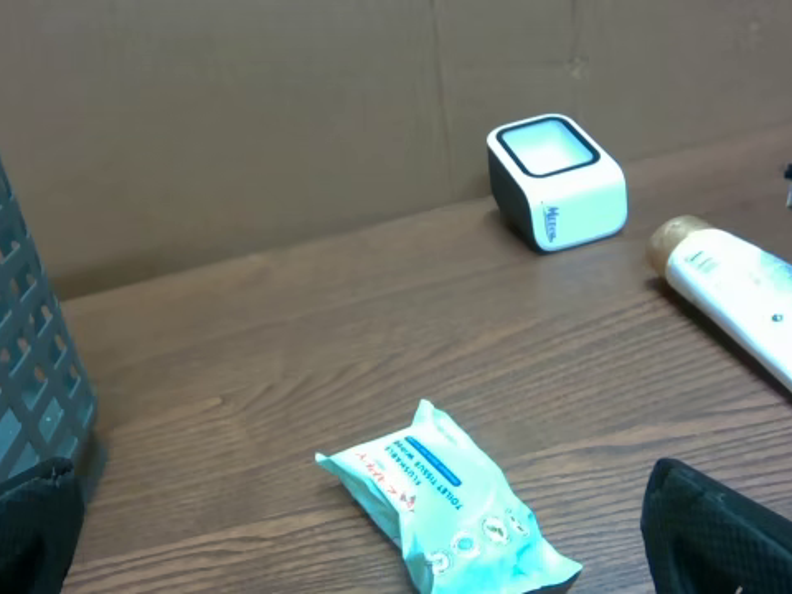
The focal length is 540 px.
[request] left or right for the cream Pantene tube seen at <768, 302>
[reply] Right
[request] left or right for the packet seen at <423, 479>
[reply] Right
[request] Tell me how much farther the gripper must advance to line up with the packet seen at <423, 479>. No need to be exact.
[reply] Approximately 0.12m
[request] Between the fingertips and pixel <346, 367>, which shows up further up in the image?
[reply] Pixel <346, 367>
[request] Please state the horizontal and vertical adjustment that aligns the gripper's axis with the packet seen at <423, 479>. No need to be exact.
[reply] 0.03m right, 0.12m down
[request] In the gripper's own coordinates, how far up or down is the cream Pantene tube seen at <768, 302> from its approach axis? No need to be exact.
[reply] 0.07m down
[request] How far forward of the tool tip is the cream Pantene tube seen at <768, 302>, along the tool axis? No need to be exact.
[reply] Approximately 0.21m
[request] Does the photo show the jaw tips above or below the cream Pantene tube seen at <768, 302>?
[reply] Below
